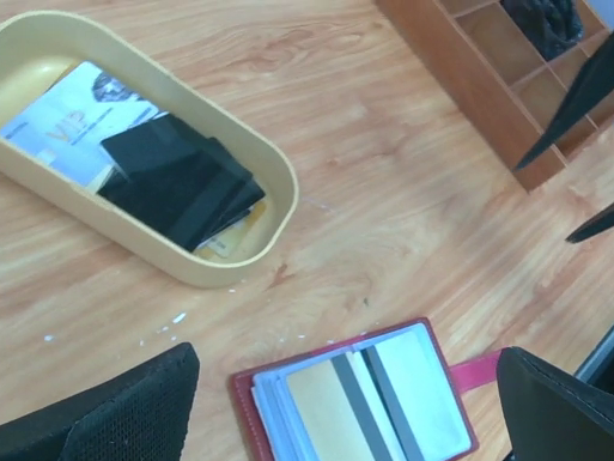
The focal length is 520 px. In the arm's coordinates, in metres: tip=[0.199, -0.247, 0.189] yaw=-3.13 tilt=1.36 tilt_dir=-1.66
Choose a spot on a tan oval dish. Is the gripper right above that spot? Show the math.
Tan oval dish: pixel (22, 56)
Spot straight below the gripper: (214, 449)
Offset right in the image ≈ -0.154 m
Offset up in the image ≈ 0.214 m
Image right, in the arm's axes = (cos(yaw), sin(yaw)) = (cos(-3.13), sin(-3.13)) = (-1.000, -0.012)
Image up, in the arm's axes = (-sin(yaw), cos(yaw)) = (0.012, -1.000)
Move = offset right × image right + offset up × image up = -0.154 × (-1.000, -0.012) + 0.214 × (0.012, -1.000) = (0.157, -0.212) m
Goal = tip + move = (0.199, -0.247) + (0.157, -0.212) = (0.356, -0.459) m
Distance to move = √(0.157² + (-0.212)²) = 0.264 m
Lined up (within 0.02 m)? 0.264 ≥ 0.02, so no
